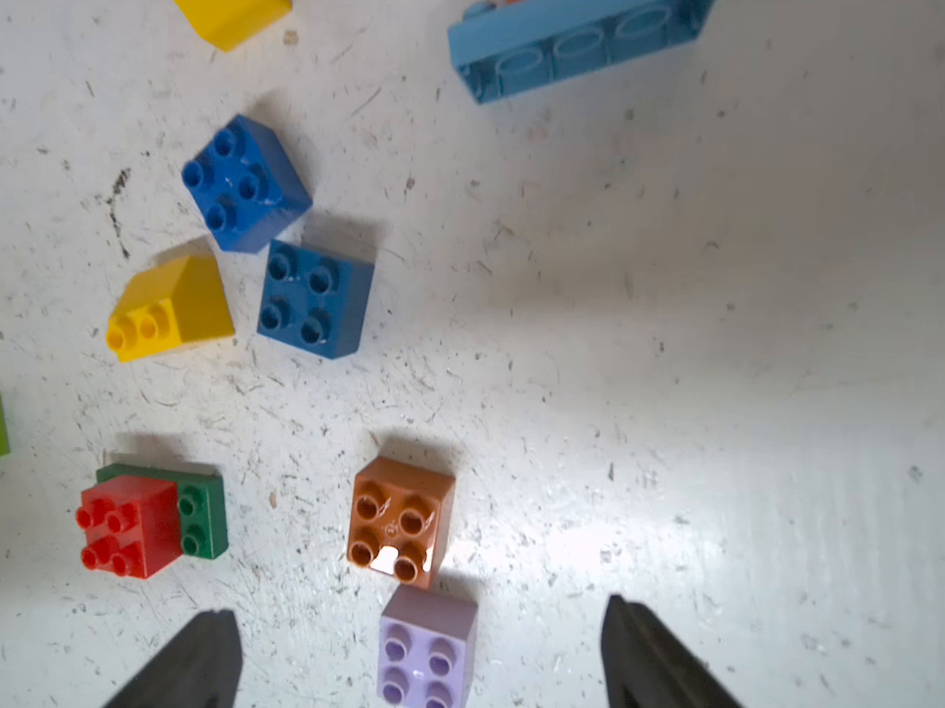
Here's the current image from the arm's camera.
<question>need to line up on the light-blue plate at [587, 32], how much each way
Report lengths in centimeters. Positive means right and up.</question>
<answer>(+4.3, +10.2)</answer>
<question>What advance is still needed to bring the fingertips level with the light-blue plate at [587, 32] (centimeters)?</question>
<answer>8.4</answer>
